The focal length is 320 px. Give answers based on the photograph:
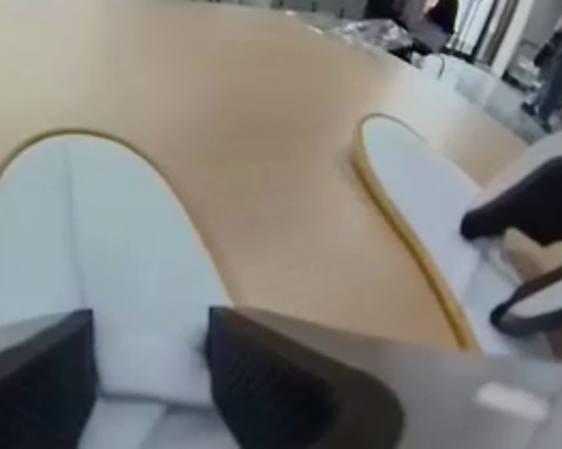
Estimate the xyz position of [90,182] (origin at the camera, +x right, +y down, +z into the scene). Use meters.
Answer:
(-0.079, -0.016, 0.119)

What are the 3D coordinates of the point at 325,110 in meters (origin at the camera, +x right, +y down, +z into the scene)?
(0.050, -0.113, 0.330)

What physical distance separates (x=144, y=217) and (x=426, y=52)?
12.758 ft

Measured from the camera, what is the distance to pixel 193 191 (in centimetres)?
18.2

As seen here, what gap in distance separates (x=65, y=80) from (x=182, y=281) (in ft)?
0.743

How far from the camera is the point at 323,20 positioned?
711mm

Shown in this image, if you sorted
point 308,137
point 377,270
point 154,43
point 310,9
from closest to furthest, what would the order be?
point 377,270, point 308,137, point 154,43, point 310,9

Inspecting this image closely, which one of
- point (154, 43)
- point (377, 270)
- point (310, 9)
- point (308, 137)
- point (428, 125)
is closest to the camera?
point (377, 270)

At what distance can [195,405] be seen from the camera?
10.4 cm

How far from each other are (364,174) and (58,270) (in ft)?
0.728

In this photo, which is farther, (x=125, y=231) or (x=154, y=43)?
(x=154, y=43)

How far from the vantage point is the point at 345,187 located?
241mm

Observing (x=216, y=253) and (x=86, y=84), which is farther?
(x=86, y=84)

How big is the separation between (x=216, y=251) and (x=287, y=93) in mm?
237

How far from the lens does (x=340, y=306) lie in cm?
16.8

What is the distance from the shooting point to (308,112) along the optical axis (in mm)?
314

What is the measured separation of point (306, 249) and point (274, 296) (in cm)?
3.8

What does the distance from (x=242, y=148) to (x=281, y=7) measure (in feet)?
6.921

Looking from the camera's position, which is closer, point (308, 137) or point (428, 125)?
point (308, 137)

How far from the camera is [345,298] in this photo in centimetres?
17.3

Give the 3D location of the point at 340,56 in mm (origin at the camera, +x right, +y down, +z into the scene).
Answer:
(117, -273, 526)

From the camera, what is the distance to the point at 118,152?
0.134 meters

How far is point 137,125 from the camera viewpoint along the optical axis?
0.673 feet
